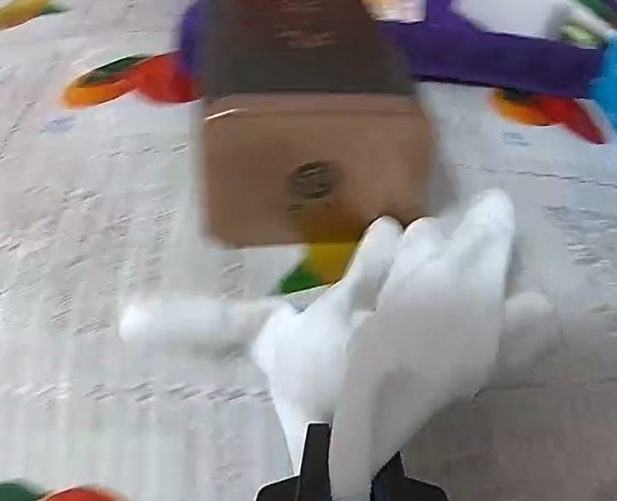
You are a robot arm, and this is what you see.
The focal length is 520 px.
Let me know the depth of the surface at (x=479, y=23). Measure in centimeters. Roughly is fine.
35 cm
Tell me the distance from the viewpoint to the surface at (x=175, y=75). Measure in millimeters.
273 mm
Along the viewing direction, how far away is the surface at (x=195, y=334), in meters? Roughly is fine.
0.17 m
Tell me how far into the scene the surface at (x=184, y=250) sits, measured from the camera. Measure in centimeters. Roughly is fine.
20 cm
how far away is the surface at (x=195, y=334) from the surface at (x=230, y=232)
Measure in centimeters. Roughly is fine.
4 cm
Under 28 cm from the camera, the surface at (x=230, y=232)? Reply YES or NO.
YES
